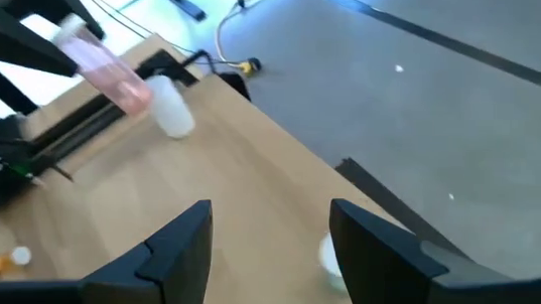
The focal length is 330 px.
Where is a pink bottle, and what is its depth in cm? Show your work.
Location: (105, 70)
Endpoints: (59, 25), (144, 109)
Apparent span = √((144 - 59)² + (109 - 25)²) = 120 px
Actual span ≈ 6.6 cm
Distance from the camera = focal length · actual span / apparent span = 330 · 6.6 / 120 = 18.1 cm
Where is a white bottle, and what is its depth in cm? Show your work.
Location: (170, 112)
Endpoints: (150, 77), (183, 136)
Apparent span = √((183 - 150)² + (136 - 77)²) = 68 px
Actual span ≈ 6.7 cm
Distance from the camera = focal length · actual span / apparent span = 330 · 6.7 / 68 = 32.5 cm
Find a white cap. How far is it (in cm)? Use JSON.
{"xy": [72, 23], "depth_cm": 18.5}
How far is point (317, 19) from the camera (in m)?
1.944
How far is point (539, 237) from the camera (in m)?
1.049
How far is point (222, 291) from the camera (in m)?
0.243
